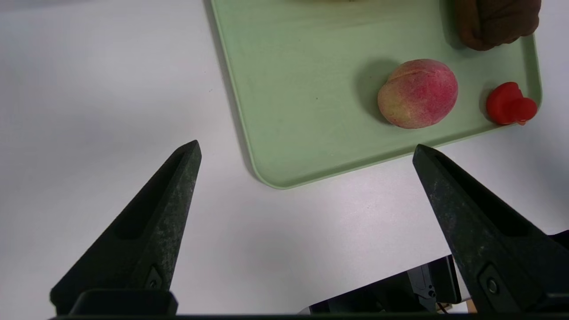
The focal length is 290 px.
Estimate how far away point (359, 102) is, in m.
0.328
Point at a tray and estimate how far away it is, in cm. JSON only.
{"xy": [314, 50], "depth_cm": 31.5}
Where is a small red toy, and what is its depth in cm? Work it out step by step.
Location: (510, 108)
Edges: (494, 90), (525, 123)
Size in pixels = sqrt((525 - 494)**2 + (123 - 90)**2) = 45 px
Actual size ~ 5.1 cm
Distance from the camera = focal length * actual size / size in pixels = 290 * 5.1 / 45 = 32.9 cm
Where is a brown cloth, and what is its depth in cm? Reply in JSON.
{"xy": [494, 21], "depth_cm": 30.9}
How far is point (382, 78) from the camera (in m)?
0.332
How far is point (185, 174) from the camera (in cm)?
10.4
